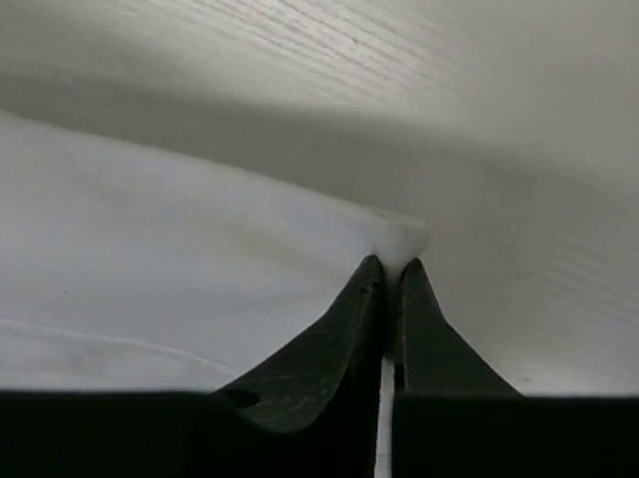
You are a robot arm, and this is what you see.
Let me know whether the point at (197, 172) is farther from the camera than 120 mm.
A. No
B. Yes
B.
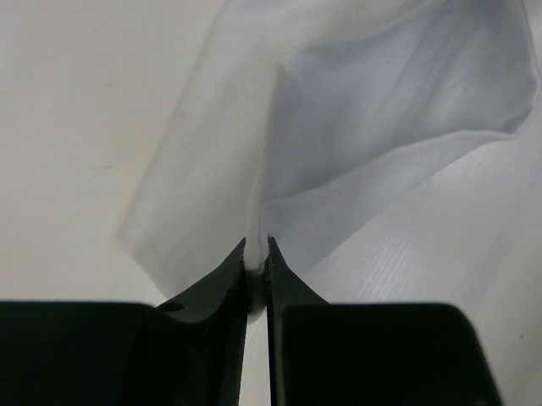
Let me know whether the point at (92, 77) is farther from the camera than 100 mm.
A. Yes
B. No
A.
